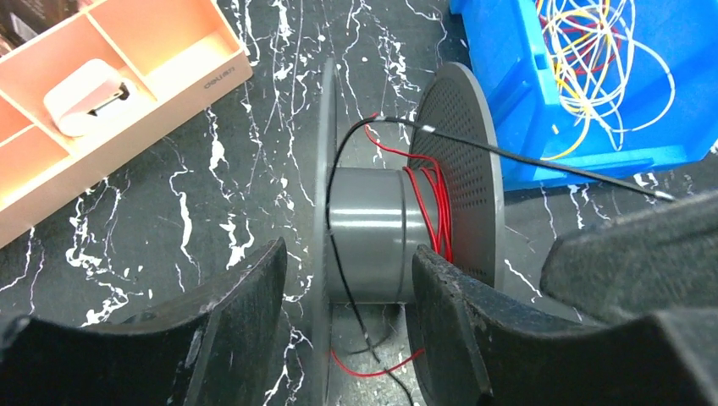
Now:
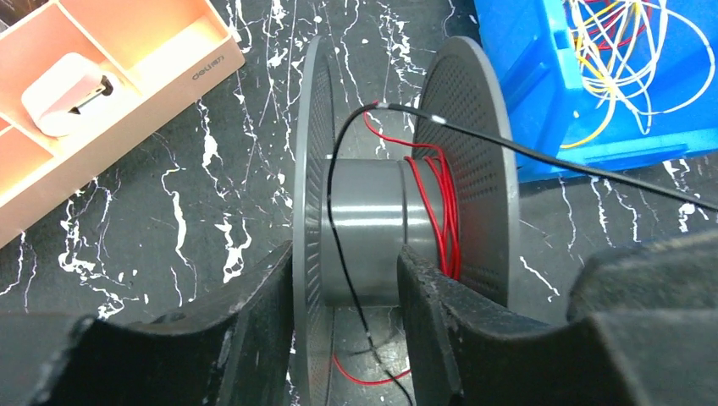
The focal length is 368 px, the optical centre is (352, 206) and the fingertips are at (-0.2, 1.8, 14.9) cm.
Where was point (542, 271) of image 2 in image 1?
[526, 273]
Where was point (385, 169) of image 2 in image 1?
[384, 178]
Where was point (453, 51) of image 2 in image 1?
[448, 74]
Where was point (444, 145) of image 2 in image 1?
[439, 157]
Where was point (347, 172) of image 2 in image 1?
[348, 179]
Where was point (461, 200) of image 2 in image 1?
[454, 208]
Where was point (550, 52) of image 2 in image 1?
[531, 72]
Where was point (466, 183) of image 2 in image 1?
[459, 193]
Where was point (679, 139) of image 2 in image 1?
[646, 153]
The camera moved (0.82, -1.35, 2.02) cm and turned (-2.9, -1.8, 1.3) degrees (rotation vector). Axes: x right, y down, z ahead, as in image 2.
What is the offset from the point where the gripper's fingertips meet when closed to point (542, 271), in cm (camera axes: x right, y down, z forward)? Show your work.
Same point in image 1: (526, 273)
Lens distortion: small
With the camera's turn undone = (526, 273) rotated by (2.9, 1.8, -1.3) degrees = (540, 251)
Parallax in y = 251 − 271 = -20 px
Pixels from centre = 251 − 206 = 45 px
Depth = (focal length × move down − pixels from centre × move ahead) / parallax = (368 × (-1.35) − 45 × 2.02) / (-20) = (-496.8 − 90.9) / (-20) = -587.7 / (-20) = 29.4 cm
Right of the camera = (x − centre x) × depth / focal length = (542 − 352) × 29.4 / 368 = 15.2 cm
Down from the camera = (y − centre y) × depth / focal length = (271 − 206) × 29.4 / 368 = 5.2 cm
Offset = (right, down, depth) − fingertips = (15.2, 5.2, 29.4) − (-0.2, 1.8, 14.9) = (15.4, 3.4, 14.5) cm
Between the fingers? no
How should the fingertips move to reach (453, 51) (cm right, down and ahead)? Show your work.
Same point in image 1: (448, 74)
Lens distortion: small
With the camera's turn undone = (448, 74) rotated by (2.9, 1.8, -1.3) degrees = (459, 49)
Parallax in x = 459 − 453 = 6 px, too small to triangulate
Estimated depth ≈ 16.2 cm
Right of the camera = (x − centre x) × depth / focal length = (453 − 352) × 16.2 / 368 = 4.4 cm
Down from the camera = (y − centre y) × depth / focal length = (51 − 206) × 16.2 / 368 = -6.8 cm
Offset = (right, down, depth) − fingertips = (4.4, -6.8, 16.2) − (-0.2, 1.8, 14.9) = (4.6, -8.6, 1.3) cm
Between the fingers? no
